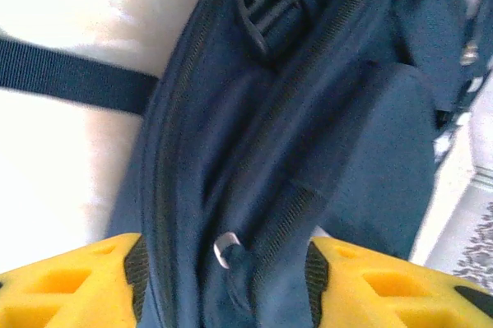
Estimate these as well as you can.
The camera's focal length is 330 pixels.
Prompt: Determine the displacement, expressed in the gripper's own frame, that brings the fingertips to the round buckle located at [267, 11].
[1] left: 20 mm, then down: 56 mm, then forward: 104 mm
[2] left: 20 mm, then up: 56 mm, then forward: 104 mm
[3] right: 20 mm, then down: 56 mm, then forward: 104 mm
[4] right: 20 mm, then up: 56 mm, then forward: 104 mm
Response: 4

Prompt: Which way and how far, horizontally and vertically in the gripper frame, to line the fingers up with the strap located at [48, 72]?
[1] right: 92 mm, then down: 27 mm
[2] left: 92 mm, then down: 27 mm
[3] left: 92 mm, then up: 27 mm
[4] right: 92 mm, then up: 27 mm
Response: 3

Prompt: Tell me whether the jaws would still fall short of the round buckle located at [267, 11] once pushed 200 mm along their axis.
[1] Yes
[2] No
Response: 2

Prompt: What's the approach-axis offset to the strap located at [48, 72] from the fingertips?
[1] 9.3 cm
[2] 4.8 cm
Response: 1

